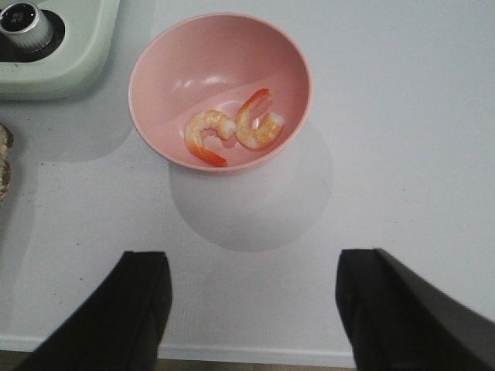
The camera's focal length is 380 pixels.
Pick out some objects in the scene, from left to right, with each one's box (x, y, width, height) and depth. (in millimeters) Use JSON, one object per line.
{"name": "pale green appliance", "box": [0, 0, 119, 100], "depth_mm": 292}
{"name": "pink bowl", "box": [128, 13, 184, 160], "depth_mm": 323}
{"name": "cooked shrimp", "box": [185, 110, 51, 57], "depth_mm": 314}
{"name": "cooked shrimp", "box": [235, 88, 49, 61], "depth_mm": 308}

